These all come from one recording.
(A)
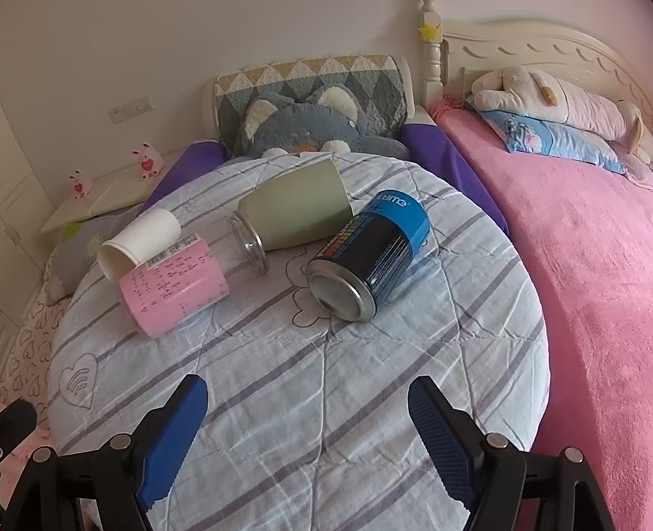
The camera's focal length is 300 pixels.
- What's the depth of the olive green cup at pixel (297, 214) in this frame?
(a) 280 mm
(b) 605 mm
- (a) 280 mm
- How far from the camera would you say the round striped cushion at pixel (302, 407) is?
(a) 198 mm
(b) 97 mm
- (a) 198 mm
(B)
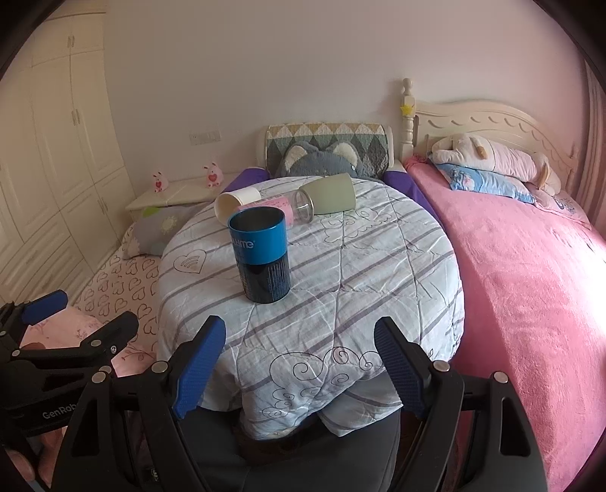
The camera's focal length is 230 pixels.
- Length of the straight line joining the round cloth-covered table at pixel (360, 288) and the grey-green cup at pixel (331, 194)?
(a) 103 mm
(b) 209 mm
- (b) 209 mm
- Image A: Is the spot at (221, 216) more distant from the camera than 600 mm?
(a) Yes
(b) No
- (b) No
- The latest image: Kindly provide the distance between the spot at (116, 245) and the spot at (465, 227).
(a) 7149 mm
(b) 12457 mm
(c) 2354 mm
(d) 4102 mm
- (c) 2354 mm
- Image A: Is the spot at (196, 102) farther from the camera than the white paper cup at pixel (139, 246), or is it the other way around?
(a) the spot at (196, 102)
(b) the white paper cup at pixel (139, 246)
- (a) the spot at (196, 102)
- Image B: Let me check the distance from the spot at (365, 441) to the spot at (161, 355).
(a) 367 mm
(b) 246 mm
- (a) 367 mm
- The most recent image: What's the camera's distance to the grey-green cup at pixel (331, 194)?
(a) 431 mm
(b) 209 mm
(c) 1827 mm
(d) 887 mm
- (a) 431 mm
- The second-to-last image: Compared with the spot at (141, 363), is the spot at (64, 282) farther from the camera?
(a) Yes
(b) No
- (a) Yes
